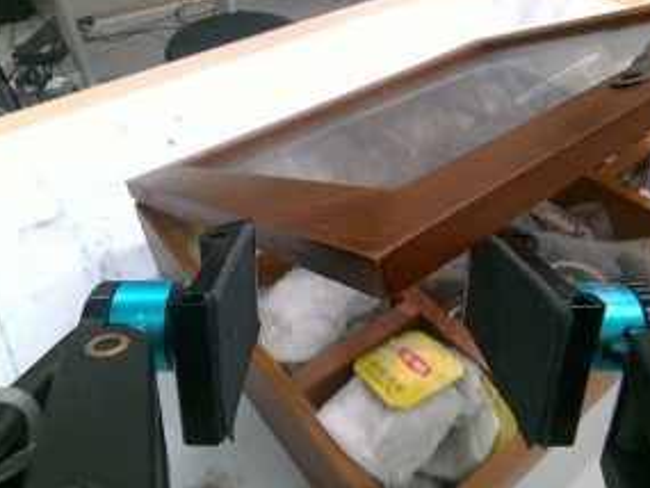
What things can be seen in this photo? Wooden box with lid, tea bags, gripper jaws, table, cables
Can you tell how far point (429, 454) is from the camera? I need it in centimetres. roughly 15.4 cm
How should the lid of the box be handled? Lift it gently by its frame, avoiding the clear panel
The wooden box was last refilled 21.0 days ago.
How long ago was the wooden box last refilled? The wooden box was last refilled 21.0 days ago.
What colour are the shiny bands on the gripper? Turquoise blue
